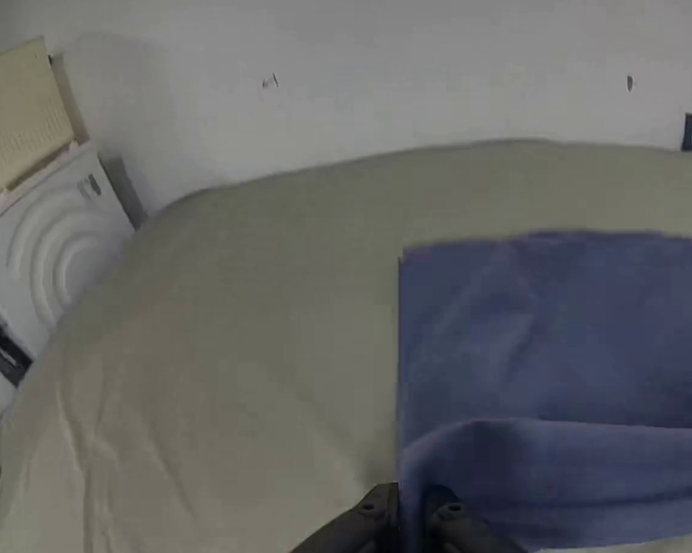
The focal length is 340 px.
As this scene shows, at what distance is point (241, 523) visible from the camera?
0.200m

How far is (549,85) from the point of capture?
72.0 centimetres

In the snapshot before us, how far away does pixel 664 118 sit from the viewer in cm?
64.9

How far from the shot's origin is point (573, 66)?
0.672 meters

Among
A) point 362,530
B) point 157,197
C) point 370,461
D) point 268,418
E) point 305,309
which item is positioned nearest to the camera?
point 362,530

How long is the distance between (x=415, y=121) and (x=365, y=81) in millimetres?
170

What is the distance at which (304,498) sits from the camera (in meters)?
0.205

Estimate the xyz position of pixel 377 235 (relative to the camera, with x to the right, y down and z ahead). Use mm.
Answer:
(43, -58, 482)

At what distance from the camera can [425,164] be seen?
72.4cm

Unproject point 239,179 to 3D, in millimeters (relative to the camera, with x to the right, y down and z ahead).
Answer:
(-341, -311, 1057)

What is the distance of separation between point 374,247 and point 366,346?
0.183 metres

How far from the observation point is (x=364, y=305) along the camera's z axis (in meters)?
0.359

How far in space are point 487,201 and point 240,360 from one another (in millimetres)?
423

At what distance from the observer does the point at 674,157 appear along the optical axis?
1.945ft

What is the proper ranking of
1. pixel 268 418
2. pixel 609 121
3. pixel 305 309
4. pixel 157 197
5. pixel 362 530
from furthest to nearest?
pixel 157 197 → pixel 609 121 → pixel 305 309 → pixel 268 418 → pixel 362 530

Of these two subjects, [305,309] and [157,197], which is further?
[157,197]

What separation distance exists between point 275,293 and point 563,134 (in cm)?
86.5

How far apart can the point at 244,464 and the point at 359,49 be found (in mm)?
921

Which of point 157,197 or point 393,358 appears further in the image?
point 157,197

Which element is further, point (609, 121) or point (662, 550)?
point (609, 121)

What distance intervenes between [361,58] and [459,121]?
1.008 ft

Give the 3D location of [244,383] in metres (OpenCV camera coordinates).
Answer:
(-0.100, 0.098, 0.313)

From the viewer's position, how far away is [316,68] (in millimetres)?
833
